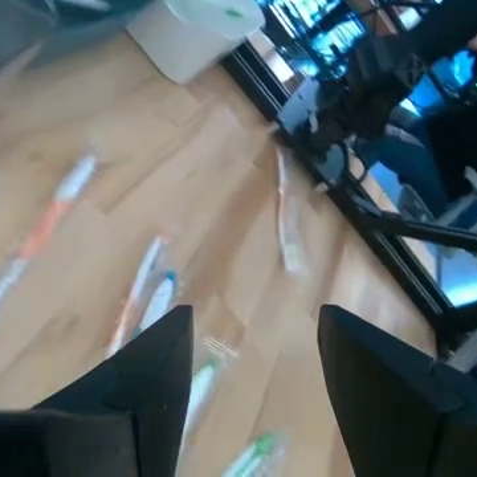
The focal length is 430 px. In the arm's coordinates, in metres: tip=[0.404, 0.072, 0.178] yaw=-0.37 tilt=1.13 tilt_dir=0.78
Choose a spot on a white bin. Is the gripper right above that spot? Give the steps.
White bin: at (187, 32)
Spot straight below the gripper: (10, 437)
Offset right in the picture ≈ 0.044 m
Offset up in the picture ≈ 0.366 m
Picture right, in the arm's axes = (cos(yaw), sin(yaw)) = (cos(-0.37), sin(-0.37)) = (0.932, -0.362)
Picture up, in the arm's axes = (-sin(yaw), cos(yaw)) = (0.362, 0.932)
Move = offset right · picture right + offset up · picture up = 0.044 · (0.932, -0.362) + 0.366 · (0.362, 0.932) = (0.173, 0.325) m
Target = tip + move = (0.404, 0.072) + (0.173, 0.325) = (0.577, 0.397) m
Distance to move = √(0.173² + 0.325²) = 0.368 m
Lined up (within 0.02 m)? 0.368 ≥ 0.02, so no
